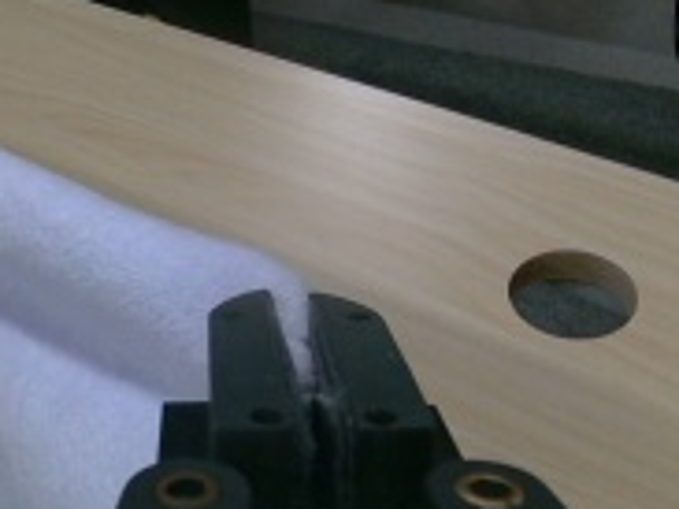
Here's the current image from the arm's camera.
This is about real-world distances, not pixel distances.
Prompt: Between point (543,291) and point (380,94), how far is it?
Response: 16.2 cm

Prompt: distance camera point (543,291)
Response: 35.5 cm

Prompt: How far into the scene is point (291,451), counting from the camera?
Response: 7.9 cm

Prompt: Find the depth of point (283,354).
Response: 9.4 cm

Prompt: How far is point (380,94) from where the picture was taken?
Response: 46.1 cm

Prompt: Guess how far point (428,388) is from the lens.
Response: 31.9 cm

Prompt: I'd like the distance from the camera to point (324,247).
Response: 37.9 cm

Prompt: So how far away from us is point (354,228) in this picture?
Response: 38.7 cm

